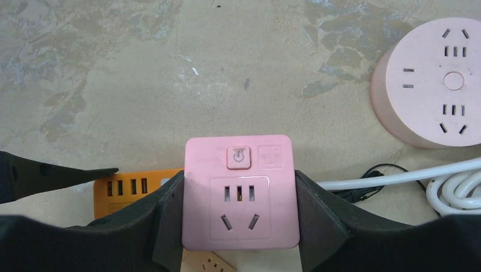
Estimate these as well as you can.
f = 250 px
<question>Can the hand, opened 10 centimeters, get around the pink plug at (239, 215)? (Y/N)</question>
<answer>Y</answer>
<question>The orange socket strip at (121, 189) vs the pink plug at (239, 215), which is nearer the lens?</question>
<answer>The pink plug</answer>
<question>At what distance from the camera does the round pink socket at (426, 76) appear?</question>
<answer>Around 18.6 centimeters</answer>
